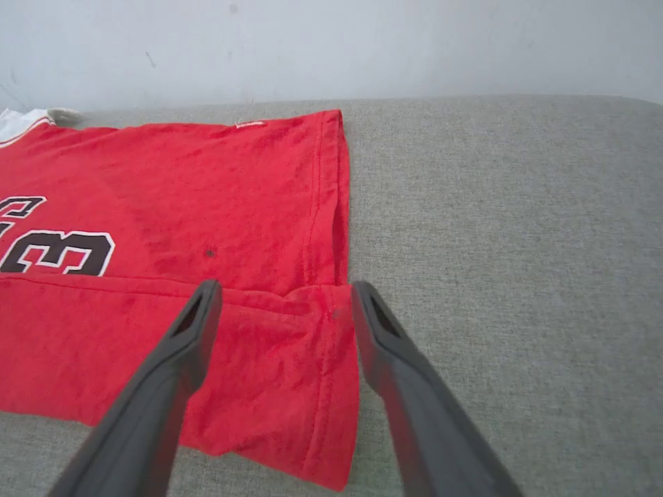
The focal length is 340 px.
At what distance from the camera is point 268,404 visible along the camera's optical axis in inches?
5.92

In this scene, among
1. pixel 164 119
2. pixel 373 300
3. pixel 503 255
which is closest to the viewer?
pixel 373 300

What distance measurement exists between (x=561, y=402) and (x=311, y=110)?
28.2 centimetres

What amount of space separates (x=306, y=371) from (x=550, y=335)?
0.121 m

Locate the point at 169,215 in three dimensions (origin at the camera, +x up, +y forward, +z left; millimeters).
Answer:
(22, 220, 109)

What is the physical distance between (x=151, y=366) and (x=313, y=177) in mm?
188

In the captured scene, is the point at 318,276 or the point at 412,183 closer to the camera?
the point at 318,276

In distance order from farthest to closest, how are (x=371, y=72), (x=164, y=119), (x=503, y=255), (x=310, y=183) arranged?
(x=371, y=72) > (x=164, y=119) > (x=310, y=183) > (x=503, y=255)

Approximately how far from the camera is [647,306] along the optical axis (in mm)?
192

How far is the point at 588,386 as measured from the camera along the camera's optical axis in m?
0.168

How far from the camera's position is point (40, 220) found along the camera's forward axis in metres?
0.220

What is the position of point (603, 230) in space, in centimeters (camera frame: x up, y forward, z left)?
(1.1, 22.2, -16.2)

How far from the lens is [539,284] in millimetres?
197

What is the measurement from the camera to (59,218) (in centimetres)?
22.1

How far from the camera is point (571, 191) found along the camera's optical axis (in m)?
0.241

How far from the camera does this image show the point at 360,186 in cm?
24.1

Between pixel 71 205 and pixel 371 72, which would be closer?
pixel 71 205

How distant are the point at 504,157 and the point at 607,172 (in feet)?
0.223

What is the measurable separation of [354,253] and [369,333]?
0.389ft

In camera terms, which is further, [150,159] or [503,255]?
[150,159]

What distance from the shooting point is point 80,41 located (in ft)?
1.271

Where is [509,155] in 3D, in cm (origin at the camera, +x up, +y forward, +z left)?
(6.7, 26.3, -12.7)

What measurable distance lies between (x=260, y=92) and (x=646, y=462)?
18.59 inches
